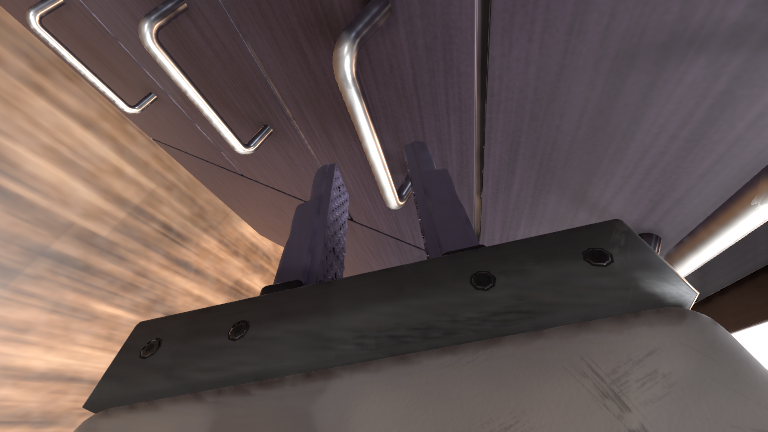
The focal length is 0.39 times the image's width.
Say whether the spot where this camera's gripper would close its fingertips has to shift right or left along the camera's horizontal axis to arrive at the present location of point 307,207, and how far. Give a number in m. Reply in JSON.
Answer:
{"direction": "left", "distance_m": 0.025}

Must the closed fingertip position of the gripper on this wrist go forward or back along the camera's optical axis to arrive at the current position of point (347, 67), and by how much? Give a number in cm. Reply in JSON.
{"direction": "back", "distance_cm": 2.6}

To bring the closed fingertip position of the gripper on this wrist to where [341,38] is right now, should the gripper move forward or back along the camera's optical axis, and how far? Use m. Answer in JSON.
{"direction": "back", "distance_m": 0.028}

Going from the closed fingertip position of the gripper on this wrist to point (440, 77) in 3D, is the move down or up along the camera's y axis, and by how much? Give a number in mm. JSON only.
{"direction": "up", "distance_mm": 45}

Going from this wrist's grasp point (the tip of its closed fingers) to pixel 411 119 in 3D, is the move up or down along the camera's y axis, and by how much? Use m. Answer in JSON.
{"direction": "up", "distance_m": 0.035}

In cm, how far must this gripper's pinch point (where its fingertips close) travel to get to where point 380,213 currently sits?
17.5

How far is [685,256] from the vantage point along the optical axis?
0.112 metres

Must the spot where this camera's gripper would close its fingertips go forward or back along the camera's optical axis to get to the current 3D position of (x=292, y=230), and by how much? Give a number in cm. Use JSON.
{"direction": "back", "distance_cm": 3.9}

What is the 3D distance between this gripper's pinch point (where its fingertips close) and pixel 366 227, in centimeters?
23.7

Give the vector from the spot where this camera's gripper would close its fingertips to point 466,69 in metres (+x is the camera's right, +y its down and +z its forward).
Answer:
(0.041, -0.044, -0.011)

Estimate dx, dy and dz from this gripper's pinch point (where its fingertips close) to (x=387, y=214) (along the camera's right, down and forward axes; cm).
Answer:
(0.8, 2.0, 16.7)

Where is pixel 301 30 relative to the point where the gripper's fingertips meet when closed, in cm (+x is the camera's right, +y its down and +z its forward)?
(-4.1, -8.0, 2.1)

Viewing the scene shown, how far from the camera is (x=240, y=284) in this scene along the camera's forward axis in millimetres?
1066

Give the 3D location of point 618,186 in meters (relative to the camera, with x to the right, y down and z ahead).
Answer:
(0.111, -0.014, 0.149)

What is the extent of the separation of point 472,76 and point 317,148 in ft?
0.555

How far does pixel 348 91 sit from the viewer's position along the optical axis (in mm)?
133

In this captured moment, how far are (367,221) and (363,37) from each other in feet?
0.823

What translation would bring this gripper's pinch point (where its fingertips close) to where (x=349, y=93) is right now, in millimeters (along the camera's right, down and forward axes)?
(-10, -31, -17)

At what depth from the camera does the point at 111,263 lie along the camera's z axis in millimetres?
719

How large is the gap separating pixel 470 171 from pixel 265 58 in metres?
0.155
